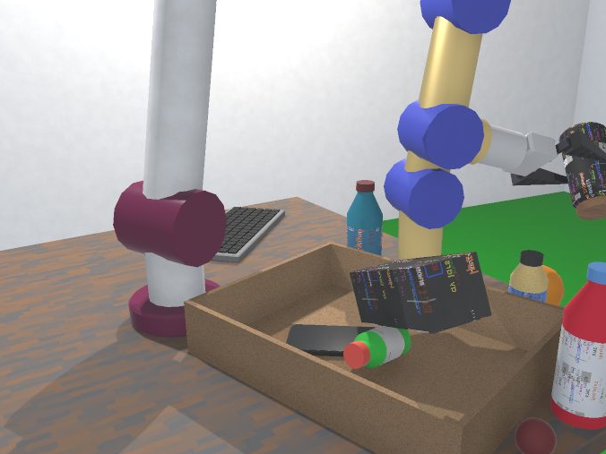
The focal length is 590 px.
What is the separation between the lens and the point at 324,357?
771mm

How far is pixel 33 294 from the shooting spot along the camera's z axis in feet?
3.218

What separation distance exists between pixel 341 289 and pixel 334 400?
36.0 cm

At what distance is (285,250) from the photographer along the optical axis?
115.8cm

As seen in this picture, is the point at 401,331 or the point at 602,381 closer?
the point at 602,381

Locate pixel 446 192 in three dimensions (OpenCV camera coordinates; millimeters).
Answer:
(216, -51, 879)

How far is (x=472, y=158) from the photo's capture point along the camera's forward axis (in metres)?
0.842

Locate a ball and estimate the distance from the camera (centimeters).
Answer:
[535,438], 56.8 centimeters

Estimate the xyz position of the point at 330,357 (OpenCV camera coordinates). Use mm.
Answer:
(36, 172, 771)

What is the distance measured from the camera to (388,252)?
114.1 centimetres

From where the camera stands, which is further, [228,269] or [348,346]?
[228,269]

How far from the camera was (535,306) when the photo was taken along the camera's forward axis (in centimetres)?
75.5

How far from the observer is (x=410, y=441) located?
1.848 ft

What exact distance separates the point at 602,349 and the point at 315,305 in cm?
43.1

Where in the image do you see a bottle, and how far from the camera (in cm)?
(591, 351), 60.0 cm

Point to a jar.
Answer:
(593, 176)

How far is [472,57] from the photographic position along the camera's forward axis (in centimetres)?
83.0

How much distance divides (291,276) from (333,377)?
31.5 cm

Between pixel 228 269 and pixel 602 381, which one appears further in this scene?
pixel 228 269

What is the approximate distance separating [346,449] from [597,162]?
0.653m
